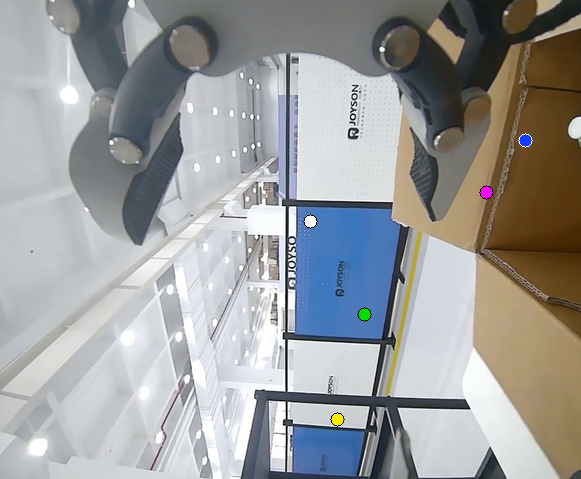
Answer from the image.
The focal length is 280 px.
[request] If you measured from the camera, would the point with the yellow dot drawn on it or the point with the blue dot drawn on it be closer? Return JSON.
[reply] {"value": "point with the blue dot drawn on it"}
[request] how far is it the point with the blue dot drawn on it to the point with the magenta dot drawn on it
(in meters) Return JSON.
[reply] {"value_m": 0.05}
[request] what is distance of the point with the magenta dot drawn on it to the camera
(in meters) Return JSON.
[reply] {"value_m": 0.26}
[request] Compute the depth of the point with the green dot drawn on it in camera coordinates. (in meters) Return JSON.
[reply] {"value_m": 2.82}
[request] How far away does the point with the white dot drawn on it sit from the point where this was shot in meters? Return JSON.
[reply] {"value_m": 2.55}
